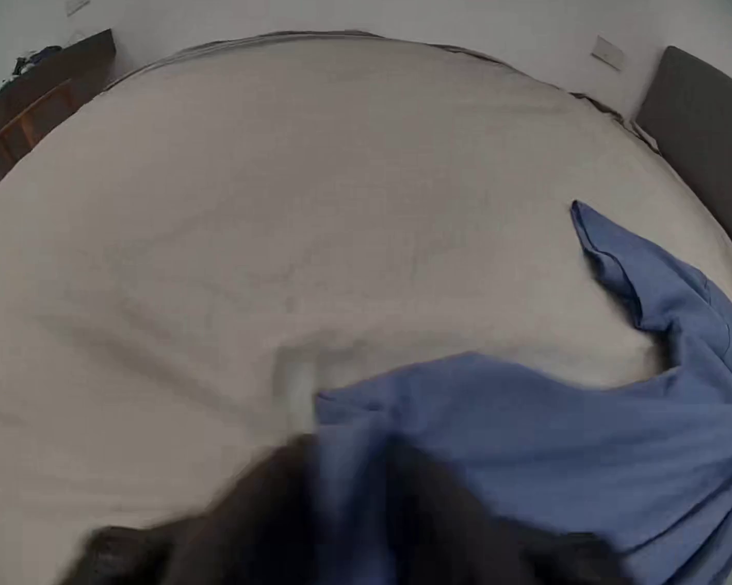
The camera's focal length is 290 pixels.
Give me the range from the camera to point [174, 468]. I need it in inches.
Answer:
3.5 inches
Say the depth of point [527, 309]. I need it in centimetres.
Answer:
15.2 centimetres
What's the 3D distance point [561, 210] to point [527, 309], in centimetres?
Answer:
13.9 centimetres
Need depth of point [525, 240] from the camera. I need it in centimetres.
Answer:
18.7 centimetres
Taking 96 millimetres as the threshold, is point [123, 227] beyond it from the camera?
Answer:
Yes
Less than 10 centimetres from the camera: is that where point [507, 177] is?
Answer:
No
